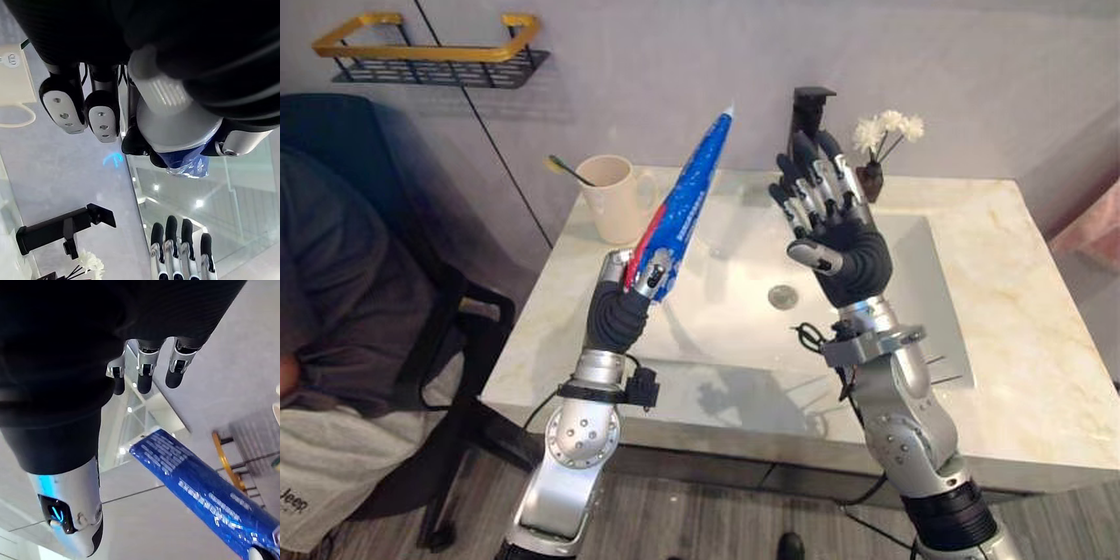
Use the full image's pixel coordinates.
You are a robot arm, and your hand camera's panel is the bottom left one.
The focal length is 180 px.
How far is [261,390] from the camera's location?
0.52 meters

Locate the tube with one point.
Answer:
(210,493)

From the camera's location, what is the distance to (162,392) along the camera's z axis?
0.54 meters

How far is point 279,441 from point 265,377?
0.836ft

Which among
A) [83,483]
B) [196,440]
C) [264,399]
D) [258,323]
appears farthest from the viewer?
[196,440]

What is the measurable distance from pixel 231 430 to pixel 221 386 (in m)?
0.17

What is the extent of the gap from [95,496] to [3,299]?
7.0 centimetres

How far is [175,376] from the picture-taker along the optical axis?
16.3cm

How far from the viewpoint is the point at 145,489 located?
0.79 meters

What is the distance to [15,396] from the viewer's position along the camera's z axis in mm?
44

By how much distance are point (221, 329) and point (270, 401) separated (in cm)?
25.9

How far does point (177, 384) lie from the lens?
0.575 feet

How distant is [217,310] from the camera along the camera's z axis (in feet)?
0.23

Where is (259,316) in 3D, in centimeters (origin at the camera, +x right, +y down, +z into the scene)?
(25.2, -21.8, 41.1)

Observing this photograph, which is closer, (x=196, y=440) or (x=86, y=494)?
(x=86, y=494)

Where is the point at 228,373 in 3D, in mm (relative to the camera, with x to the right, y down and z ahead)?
(228, -122, 496)

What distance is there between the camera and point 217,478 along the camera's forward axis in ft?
0.65

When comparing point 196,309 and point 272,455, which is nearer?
point 196,309
